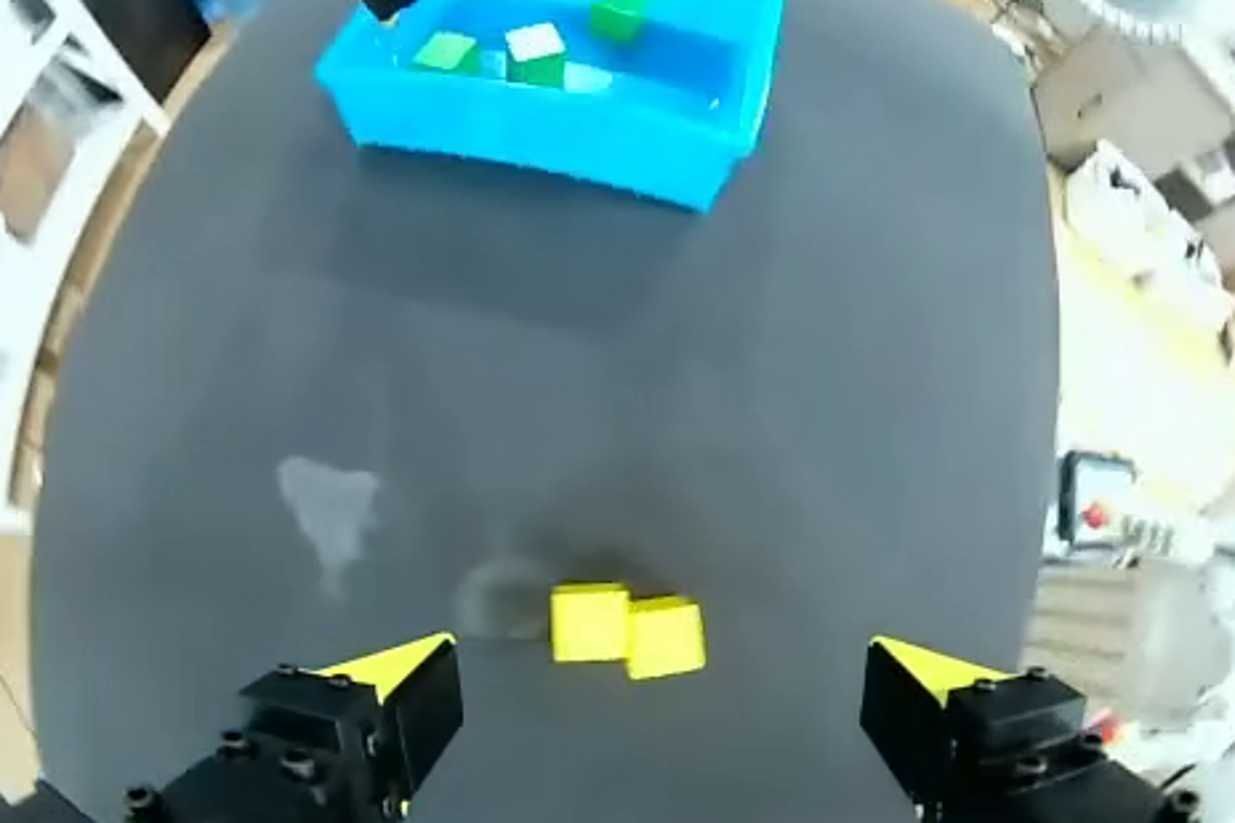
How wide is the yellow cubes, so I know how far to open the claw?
approx. 3.3 centimeters

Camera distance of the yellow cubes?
approx. 23.0 centimeters

